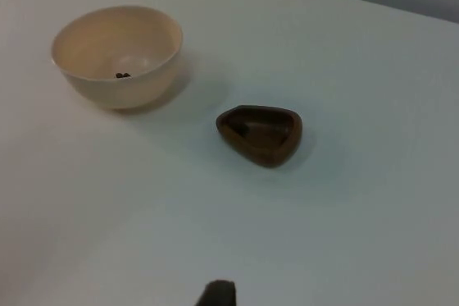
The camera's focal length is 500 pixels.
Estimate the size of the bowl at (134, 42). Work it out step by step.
Actual size ≈ 13.7 cm
Edge pixels: (52, 57), (177, 57)
Size in pixels = 177 − 52 = 125 px
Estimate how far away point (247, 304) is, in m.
0.418
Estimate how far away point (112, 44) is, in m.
0.620
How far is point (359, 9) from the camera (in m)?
0.717
